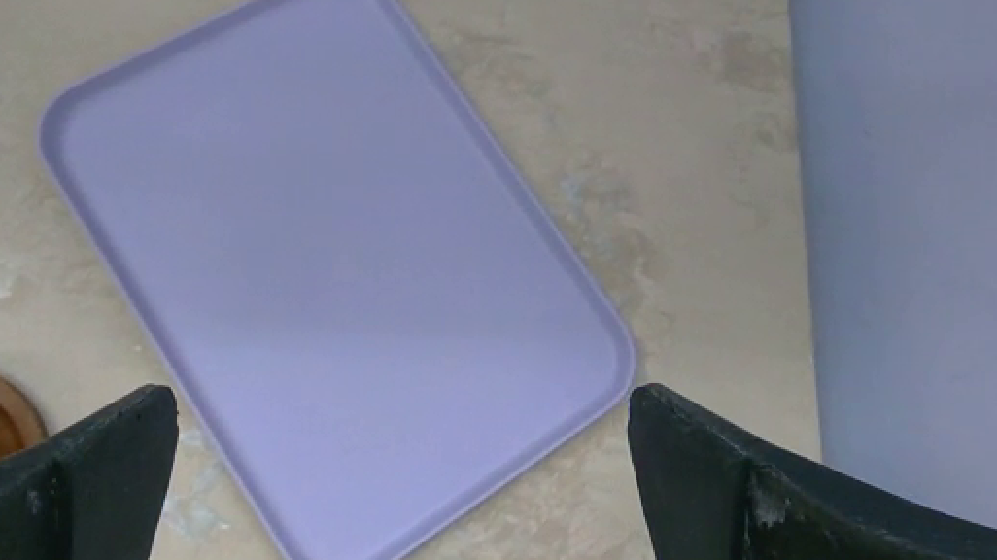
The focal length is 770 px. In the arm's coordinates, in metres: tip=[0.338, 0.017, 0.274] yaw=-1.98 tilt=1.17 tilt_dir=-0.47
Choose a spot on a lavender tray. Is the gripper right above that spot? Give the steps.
Lavender tray: at (335, 269)
Going straight down, the gripper lands at: (341, 483)
Error right in the image ≈ -0.005 m
Error up in the image ≈ 0.115 m
Image right, in the arm's axes = (cos(yaw), sin(yaw)) = (cos(-1.98), sin(-1.98)) = (-0.398, -0.917)
Image up, in the arm's axes = (-sin(yaw), cos(yaw)) = (0.917, -0.398)
Move = error right · image right + error up · image up = -0.005 · (-0.398, -0.917) + 0.115 · (0.917, -0.398) = (0.107, -0.041) m
New position = tip + move = (0.338, 0.017) + (0.107, -0.041) = (0.445, -0.024) m
Distance to move = √(0.107² + (-0.041)²) = 0.115 m
Lined up (within 0.02 m)? 0.115 ≥ 0.02, so no
